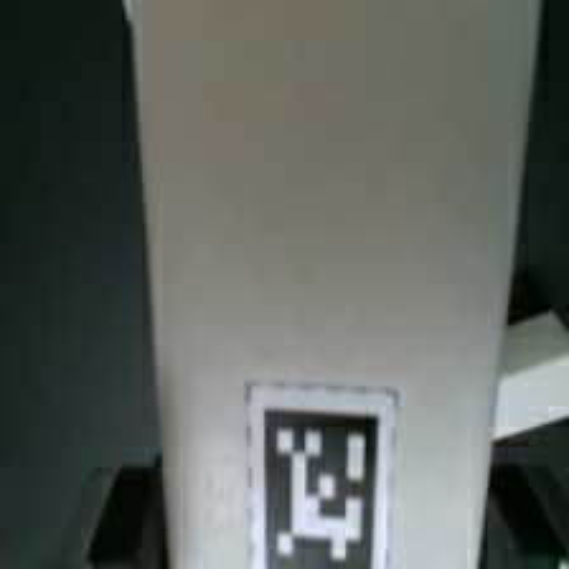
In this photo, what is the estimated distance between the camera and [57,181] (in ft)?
0.783

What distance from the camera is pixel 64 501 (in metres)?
0.285

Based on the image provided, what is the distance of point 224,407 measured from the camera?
6.2 cm

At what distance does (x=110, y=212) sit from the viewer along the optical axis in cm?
24.0

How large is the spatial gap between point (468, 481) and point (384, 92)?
1.40 inches

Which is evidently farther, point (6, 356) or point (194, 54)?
point (6, 356)

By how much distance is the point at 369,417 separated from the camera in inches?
2.38

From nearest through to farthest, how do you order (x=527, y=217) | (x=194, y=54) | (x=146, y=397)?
(x=194, y=54)
(x=527, y=217)
(x=146, y=397)

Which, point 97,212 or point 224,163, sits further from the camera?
point 97,212

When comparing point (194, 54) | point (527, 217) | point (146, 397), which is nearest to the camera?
point (194, 54)

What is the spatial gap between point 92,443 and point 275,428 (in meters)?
0.254

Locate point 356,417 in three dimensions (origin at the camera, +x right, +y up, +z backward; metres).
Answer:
(0.010, -0.012, -0.061)

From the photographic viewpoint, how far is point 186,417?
2.46 inches

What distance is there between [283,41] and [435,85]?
2.0 centimetres

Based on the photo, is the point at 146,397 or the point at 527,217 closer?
the point at 527,217

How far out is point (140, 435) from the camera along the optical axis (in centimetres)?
26.9

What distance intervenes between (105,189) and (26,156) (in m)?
0.048

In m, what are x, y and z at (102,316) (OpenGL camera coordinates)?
(-0.117, -0.013, -0.254)

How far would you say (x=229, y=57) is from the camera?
53mm

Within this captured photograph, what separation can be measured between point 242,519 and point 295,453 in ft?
0.036

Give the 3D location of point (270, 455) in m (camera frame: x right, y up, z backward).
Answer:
(-0.003, -0.015, -0.062)

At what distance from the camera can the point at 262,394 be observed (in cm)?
6.1
